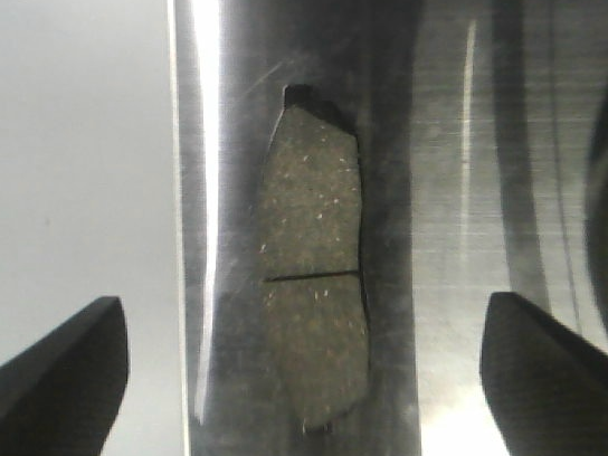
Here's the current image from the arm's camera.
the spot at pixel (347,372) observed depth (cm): 18.4
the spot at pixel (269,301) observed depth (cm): 17.9
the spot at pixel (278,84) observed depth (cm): 17.8
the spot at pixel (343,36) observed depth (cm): 17.9
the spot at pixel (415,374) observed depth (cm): 19.6
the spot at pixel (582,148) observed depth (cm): 17.1
